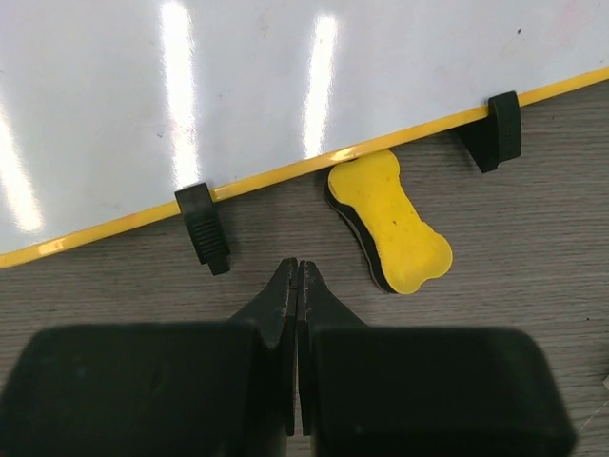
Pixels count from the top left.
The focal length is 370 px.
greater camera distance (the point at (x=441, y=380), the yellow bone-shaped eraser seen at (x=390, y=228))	The yellow bone-shaped eraser seen at (x=390, y=228)
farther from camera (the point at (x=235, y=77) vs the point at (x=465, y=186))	The point at (x=465, y=186)
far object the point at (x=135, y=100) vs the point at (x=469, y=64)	The point at (x=469, y=64)
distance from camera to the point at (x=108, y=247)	7.5 inches
